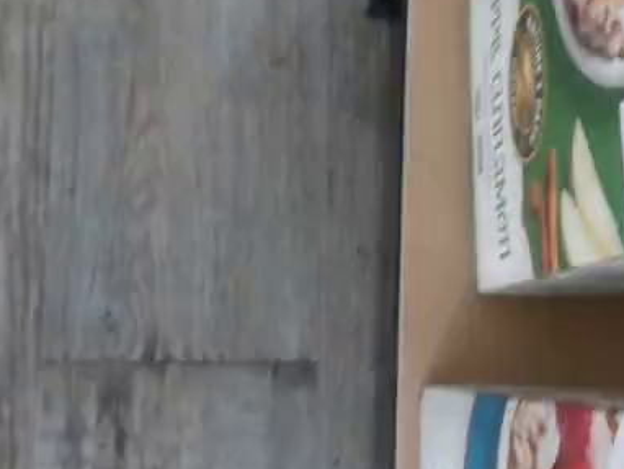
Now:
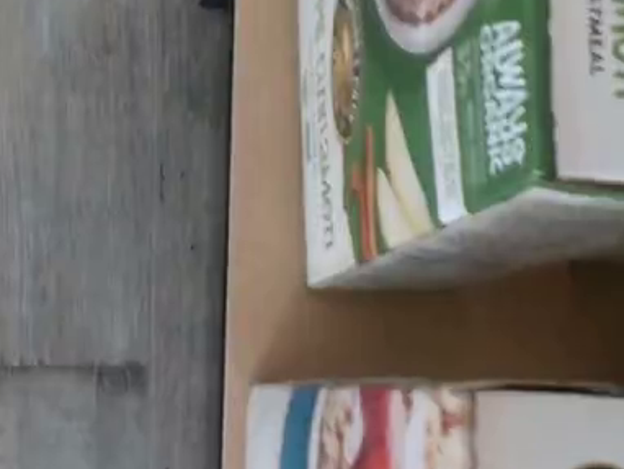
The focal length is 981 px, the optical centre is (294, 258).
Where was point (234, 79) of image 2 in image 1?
[406, 93]
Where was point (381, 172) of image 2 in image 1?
[565, 193]
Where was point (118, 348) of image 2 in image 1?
[291, 346]
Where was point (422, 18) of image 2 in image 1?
[615, 54]
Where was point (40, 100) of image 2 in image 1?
[218, 112]
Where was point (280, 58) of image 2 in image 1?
[451, 71]
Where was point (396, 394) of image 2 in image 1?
[598, 415]
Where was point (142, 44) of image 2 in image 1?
[312, 57]
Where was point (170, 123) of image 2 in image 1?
[338, 131]
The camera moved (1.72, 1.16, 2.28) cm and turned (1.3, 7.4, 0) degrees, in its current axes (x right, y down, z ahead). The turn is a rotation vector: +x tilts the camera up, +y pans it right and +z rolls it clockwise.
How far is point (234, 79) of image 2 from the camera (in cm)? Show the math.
Match in image 1: (406, 93)
Lens distortion: small
Corrected for the turn = (406, 93) rotated by (-1.3, -7.4, 0) degrees = (279, 117)
Shift in x = 279 - 234 = 45 px
Pixels from centre = 279 - 294 = -15 px
Depth = (focal length * move right - pixels from centre * move ahead) / shift = (981 * 1.72 - (-15) * 2.28) / 45 = (1687.32 - (-34.2)) / 45 = 1721.52 / 45 = 38.3 cm
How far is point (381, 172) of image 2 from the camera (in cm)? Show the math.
Match in image 1: (565, 193)
Lens distortion: small
Corrected for the turn = (565, 193) rotated by (-1.3, -7.4, 0) degrees = (432, 217)
Shift in x = 432 - 381 = 51 px
Pixels from centre = 432 - 294 = 138 px
Depth = (focal length * move right - pixels from centre * move ahead) / shift = (981 * 1.72 - 138 * 2.28) / 51 = (1687.32 - 314.64) / 51 = 1372.68 / 51 = 26.9 cm
